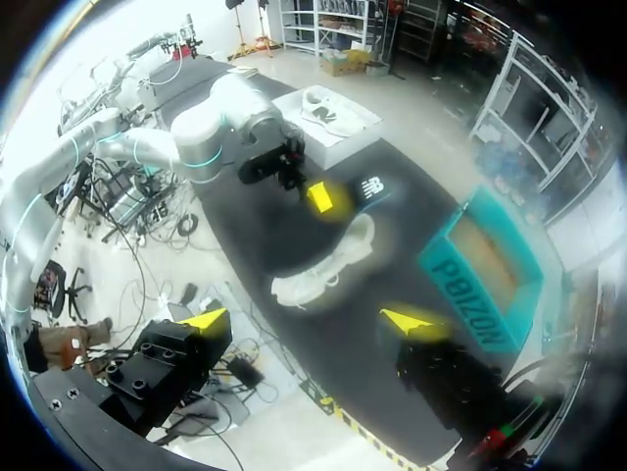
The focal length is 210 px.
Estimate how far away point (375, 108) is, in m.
2.07
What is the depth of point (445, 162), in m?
1.72
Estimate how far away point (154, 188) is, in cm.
152.5
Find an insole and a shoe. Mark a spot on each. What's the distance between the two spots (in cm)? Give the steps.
Insole: pixel (367, 188), depth ≈ 31.3 cm
Shoe: pixel (323, 265), depth ≈ 43.7 cm
Offset in the image plane ≈ 14.9 cm
Depth offset = 43.7 - 31.3 = 12.4 cm
Distance = sqrt(offset in the image plane^2 + depth offset^2) = sqrt(14.9^2 + 12.4^2) = 19.4 cm
